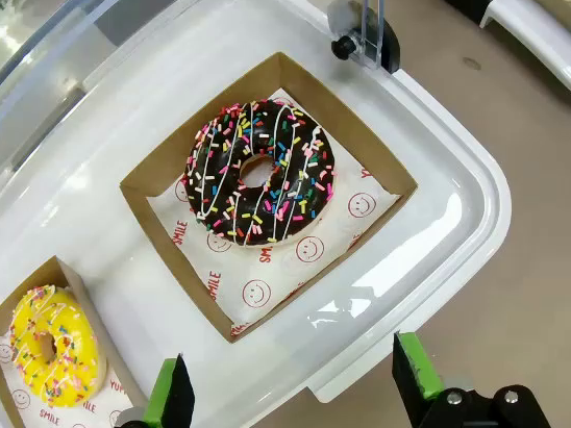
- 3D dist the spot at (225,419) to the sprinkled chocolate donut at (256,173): 162 millimetres
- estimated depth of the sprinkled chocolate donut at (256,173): 234 millimetres
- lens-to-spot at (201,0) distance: 287 millimetres
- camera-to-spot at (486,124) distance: 248 millimetres
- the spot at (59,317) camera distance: 223 millimetres
